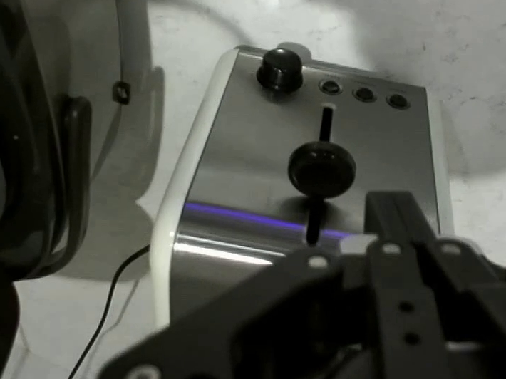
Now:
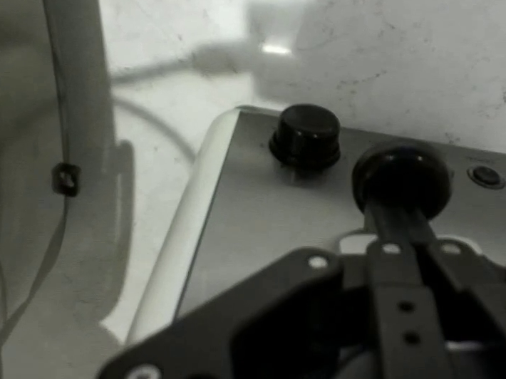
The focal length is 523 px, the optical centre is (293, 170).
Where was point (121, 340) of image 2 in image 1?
[151, 216]
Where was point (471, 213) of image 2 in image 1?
[381, 127]
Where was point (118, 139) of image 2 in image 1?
[153, 65]
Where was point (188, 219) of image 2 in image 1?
[204, 119]
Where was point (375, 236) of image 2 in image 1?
on the gripper
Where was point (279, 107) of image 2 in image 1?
[265, 47]
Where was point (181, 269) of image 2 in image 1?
[200, 146]
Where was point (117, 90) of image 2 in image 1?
[154, 31]
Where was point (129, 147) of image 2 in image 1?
[161, 72]
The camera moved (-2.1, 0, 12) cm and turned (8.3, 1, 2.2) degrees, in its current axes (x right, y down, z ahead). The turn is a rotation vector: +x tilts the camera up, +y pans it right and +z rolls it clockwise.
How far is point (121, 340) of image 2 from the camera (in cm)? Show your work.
Match in image 1: (151, 216)
Lens distortion: small
Without the rotation = (151, 216) rotated by (-8.3, -1, -2.2) degrees = (141, 300)
Disparity in y = 300 − 340 = -40 px
Pixels from centre = 300 − 170 = 130 px
Depth = (focal length × move down − pixels from centre × move ahead) ÷ disparity = (523 × 0 − 130 × 12) ÷ (-40) = (0 − 1560) ÷ (-40) = -1560 ÷ (-40) = 39.0 cm
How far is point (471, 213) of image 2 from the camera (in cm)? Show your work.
Match in image 1: (381, 127)
Lens distortion: small
Without the rotation = (381, 127) rotated by (-8.3, -1, -2.2) degrees = (371, 200)
Disparity in x = 371 − 471 = -100 px
Pixels from centre = 371 − 293 = 78 px
Depth = (focal length × move right − pixels from centre × move ahead) ÷ disparity = (523 × (-2.1) − 78 × 12) ÷ (-100) = (-1098.3 − 936) ÷ (-100) = -2034.3 ÷ (-100) = 20.3 cm
